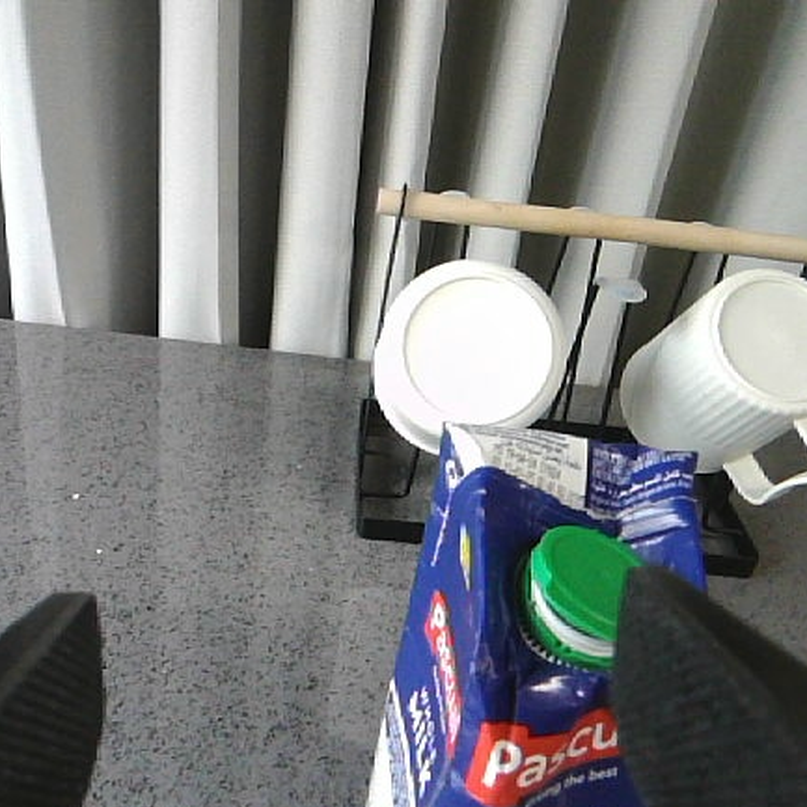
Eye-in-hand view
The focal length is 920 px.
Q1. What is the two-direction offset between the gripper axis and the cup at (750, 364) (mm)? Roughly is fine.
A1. right by 174 / down by 57

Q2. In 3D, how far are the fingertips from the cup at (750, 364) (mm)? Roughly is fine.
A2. 355

